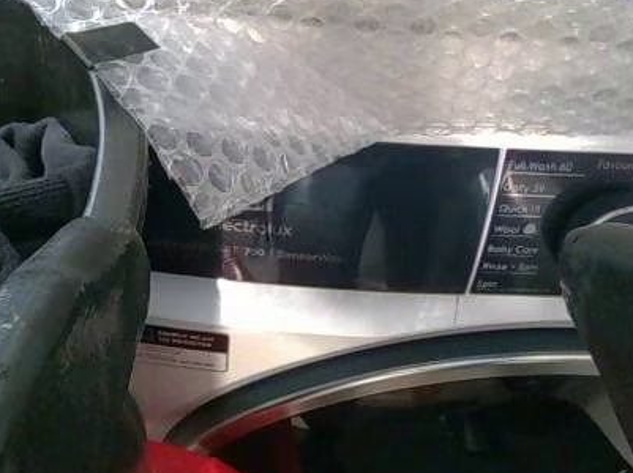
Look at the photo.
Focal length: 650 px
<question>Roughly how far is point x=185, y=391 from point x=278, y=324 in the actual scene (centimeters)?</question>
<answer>6.8 cm</answer>
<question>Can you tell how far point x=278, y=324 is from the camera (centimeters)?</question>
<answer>32.0 cm</answer>
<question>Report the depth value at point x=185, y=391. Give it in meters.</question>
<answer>0.343 m</answer>
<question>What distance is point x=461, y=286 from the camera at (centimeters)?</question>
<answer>32.4 cm</answer>
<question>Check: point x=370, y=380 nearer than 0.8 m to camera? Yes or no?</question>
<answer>Yes</answer>
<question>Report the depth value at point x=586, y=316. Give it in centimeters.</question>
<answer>9.4 cm</answer>
